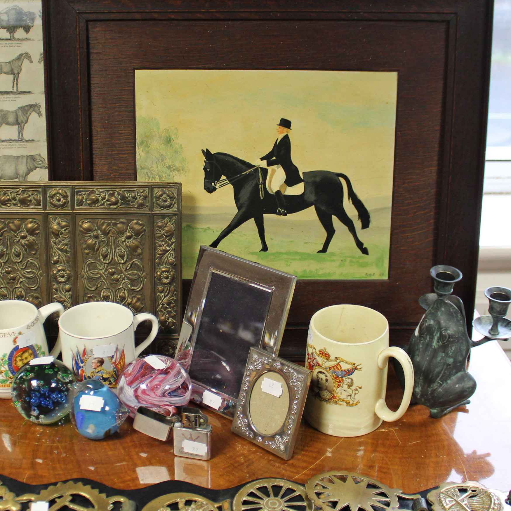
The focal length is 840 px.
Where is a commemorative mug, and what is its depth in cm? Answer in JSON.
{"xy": [352, 370], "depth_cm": 76.7}
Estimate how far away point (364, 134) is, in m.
0.862
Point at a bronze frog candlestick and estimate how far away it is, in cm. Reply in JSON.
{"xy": [453, 341], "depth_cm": 79.7}
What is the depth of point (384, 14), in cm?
83.5
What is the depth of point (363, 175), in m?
0.869
